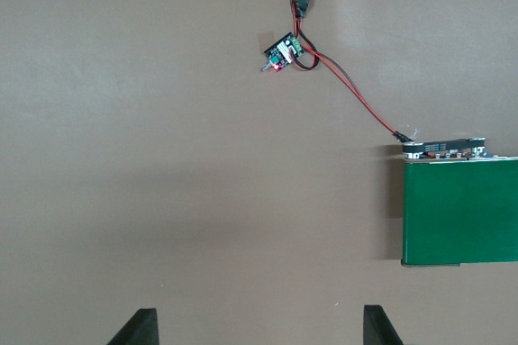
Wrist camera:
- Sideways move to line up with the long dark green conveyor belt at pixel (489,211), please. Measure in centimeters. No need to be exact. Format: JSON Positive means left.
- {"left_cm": -29}
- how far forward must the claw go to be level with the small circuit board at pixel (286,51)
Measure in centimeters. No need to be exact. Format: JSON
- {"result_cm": 36}
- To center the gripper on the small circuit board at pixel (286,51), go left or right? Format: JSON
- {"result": "right"}
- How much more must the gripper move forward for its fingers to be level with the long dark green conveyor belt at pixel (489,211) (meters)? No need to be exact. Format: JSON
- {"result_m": 0.32}
